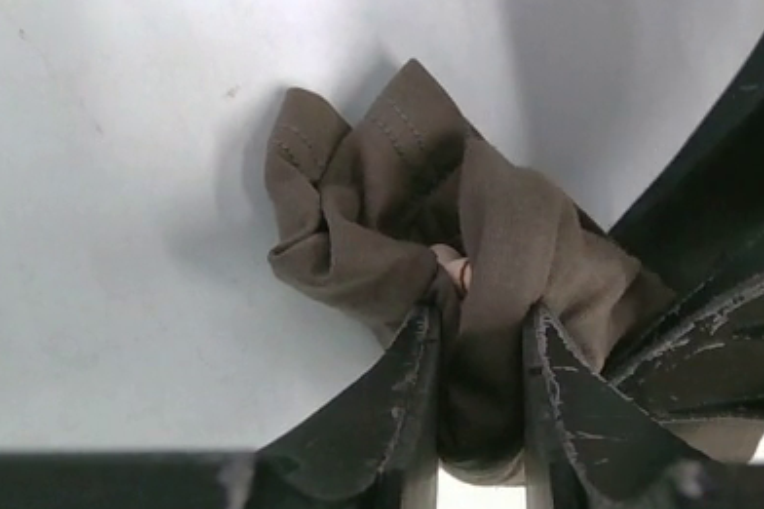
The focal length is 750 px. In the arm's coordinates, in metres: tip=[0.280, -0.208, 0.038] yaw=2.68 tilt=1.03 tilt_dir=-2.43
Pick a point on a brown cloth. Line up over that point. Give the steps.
Brown cloth: pixel (447, 236)
Spot straight below the gripper: (403, 316)
Error right in the picture ≈ -0.001 m
Error up in the picture ≈ 0.017 m
Picture right, in the arm's axes = (cos(yaw), sin(yaw)) = (cos(2.68), sin(2.68)) = (-0.895, 0.445)
Picture up, in the arm's axes = (-sin(yaw), cos(yaw)) = (-0.445, -0.895)
Move = error right × picture right + error up × picture up = -0.001 × (-0.895, 0.445) + 0.017 × (-0.445, -0.895) = (-0.007, -0.016) m
Goal = tip + move = (0.280, -0.208) + (-0.007, -0.016) = (0.273, -0.224) m
Length of the move = √((-0.007)² + (-0.016)²) = 0.017 m
Already lined up (within 0.02 m)? 0.017 < 0.02, so yes
